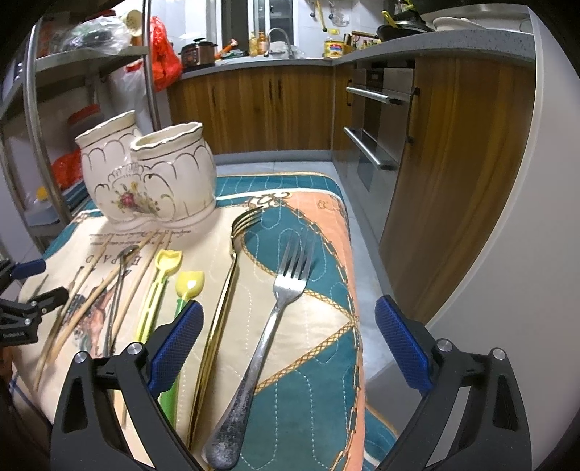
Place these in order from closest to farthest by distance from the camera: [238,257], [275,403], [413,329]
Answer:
[413,329] → [275,403] → [238,257]

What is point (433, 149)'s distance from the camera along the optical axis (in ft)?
1.259

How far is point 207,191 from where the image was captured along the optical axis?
0.218 meters

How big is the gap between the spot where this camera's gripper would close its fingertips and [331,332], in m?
0.034

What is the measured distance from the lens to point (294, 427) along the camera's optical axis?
0.088 metres

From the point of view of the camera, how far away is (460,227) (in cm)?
32.0

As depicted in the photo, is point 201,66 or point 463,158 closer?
point 463,158

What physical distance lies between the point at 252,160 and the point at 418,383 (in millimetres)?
1732

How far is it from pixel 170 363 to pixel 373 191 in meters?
0.847

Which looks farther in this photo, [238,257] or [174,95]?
[174,95]

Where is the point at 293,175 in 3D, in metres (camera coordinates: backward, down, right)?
(-0.300, -0.089, 0.004)

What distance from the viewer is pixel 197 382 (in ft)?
0.349

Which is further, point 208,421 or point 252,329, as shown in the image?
point 252,329

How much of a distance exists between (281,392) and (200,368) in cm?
5.1

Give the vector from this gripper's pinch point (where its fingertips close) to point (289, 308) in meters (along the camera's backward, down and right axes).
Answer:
(-0.019, 0.011, -0.002)

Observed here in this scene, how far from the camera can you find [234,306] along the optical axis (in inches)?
5.93

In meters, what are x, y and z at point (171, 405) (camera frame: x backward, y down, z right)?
(-0.089, 0.097, -0.070)

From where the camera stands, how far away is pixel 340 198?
0.272 meters

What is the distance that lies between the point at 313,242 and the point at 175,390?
160 mm

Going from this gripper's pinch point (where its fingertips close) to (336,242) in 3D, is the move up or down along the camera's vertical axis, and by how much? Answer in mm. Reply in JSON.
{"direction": "up", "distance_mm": 34}

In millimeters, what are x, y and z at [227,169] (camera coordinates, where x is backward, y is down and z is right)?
(-1582, -534, -479)

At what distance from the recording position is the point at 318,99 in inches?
51.74

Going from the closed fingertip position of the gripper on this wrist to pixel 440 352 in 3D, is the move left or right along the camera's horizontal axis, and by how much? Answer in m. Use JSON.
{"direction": "right", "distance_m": 0.053}

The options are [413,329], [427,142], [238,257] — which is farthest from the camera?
[427,142]

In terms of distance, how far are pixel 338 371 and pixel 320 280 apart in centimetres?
7.2

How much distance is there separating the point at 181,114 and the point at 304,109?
2.982 ft

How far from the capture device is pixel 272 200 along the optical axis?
0.253 meters
